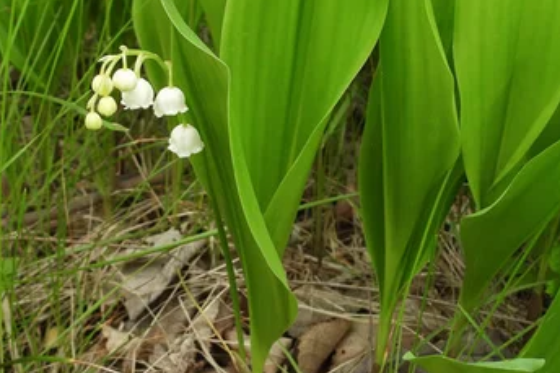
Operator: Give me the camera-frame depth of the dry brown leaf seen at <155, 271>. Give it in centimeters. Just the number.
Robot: 56.0
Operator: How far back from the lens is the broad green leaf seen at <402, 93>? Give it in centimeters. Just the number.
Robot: 42.5
